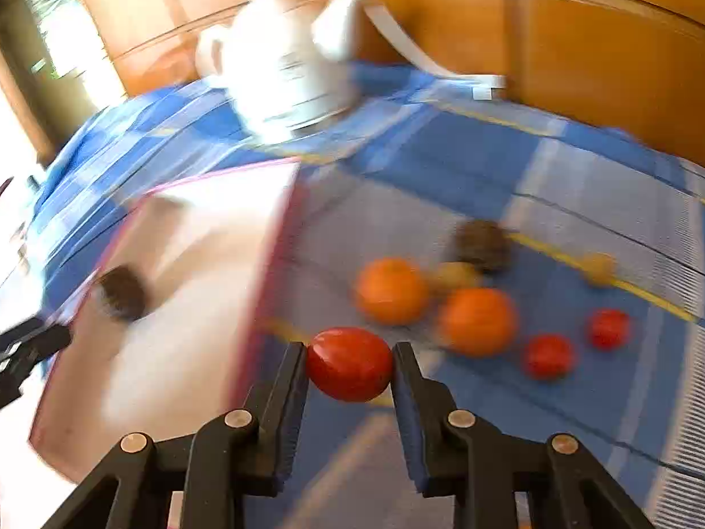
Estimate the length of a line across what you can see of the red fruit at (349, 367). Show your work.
Physical span: about 2.5 cm
Endpoints: (349, 327), (349, 401)
Apparent span = 401 - 327 = 74 px
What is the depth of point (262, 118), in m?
0.383
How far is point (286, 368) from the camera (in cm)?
10.1
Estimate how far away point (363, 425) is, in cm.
17.4
